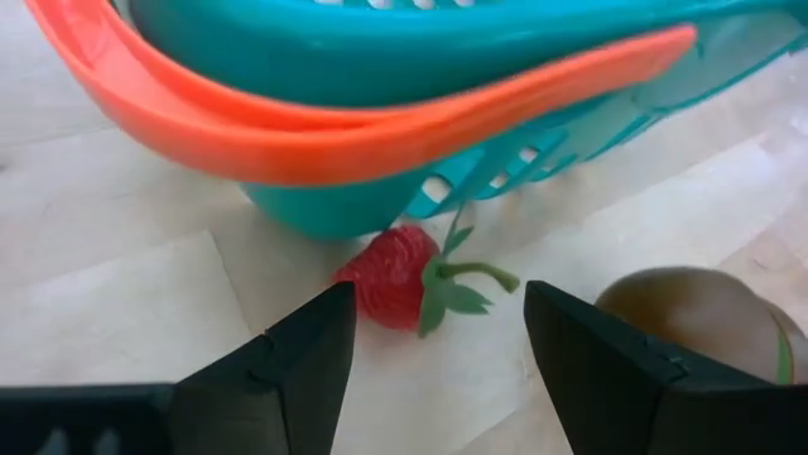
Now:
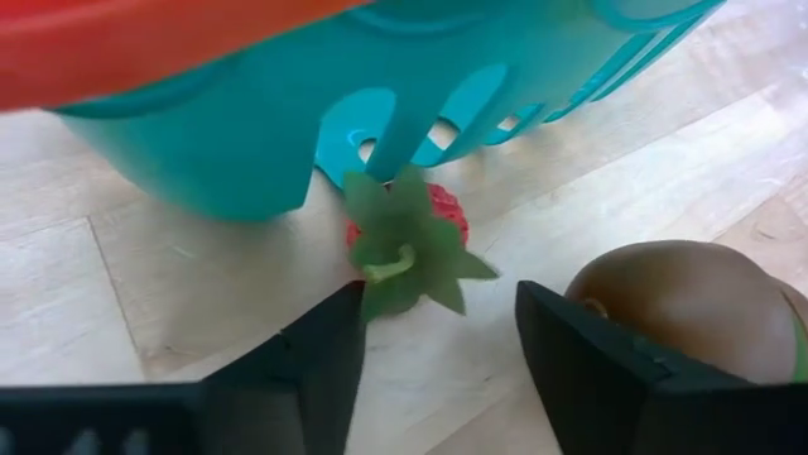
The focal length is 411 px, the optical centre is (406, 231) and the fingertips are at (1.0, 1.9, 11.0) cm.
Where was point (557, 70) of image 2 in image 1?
[596, 130]
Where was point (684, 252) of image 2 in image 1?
[693, 275]
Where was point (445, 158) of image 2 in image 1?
[495, 194]
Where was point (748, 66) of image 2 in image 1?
[744, 115]
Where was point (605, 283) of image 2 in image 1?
[626, 300]
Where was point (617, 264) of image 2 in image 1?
[638, 283]
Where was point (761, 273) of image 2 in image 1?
[754, 296]
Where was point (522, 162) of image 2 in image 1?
[552, 195]
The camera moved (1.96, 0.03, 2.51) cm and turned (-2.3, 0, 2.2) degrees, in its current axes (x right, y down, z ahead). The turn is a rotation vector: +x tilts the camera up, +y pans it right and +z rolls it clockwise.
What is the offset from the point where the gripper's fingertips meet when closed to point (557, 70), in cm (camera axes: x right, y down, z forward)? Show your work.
In image 1: (596, 130)
Lens distortion: small
Without the rotation = (596, 130) rotated by (2.3, 0, -2.2) degrees = (594, 105)
Shift in x = 594 - 557 = 37 px
Pixels from centre = 594 - 406 = 188 px
Depth = (focal length * move right - pixels from centre * move ahead) / shift = (411 * 1.96 - 188 * 2.51) / 37 = (805.56 - 471.88) / 37 = 333.68 / 37 = 9.0 cm
Right of the camera = (x - centre x) * depth / focal length = (557 - 406) * 9.0 / 411 = 3.3 cm
Down from the camera = (y - centre y) * depth / focal length = (70 - 231) * 9.0 / 411 = -3.5 cm
From the fingertips = (right, down, depth) - fingertips = (3.3, -3.5, 9.0) - (1.0, 1.9, 11.0) = (2.3, -5.4, -2.0) cm
If I closed now, would that point be between the fingertips? no
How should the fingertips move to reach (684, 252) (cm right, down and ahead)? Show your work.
In image 1: (693, 275)
Lens distortion: small
Without the rotation = (693, 275) rotated by (2.3, 0, -2.2) degrees = (693, 247)
Shift in x = 693 - 684 = 9 px, too small to triangulate
Depth ≈ 9.4 cm
Right of the camera = (x - centre x) * depth / focal length = (684 - 406) * 9.4 / 411 = 6.4 cm
Down from the camera = (y - centre y) * depth / focal length = (252 - 231) * 9.4 / 411 = 0.5 cm
From the fingertips = (right, down, depth) - fingertips = (6.4, 0.5, 9.4) - (1.0, 1.9, 11.0) = (5.4, -1.4, -1.6) cm
If I closed now, would that point be between the fingertips? no
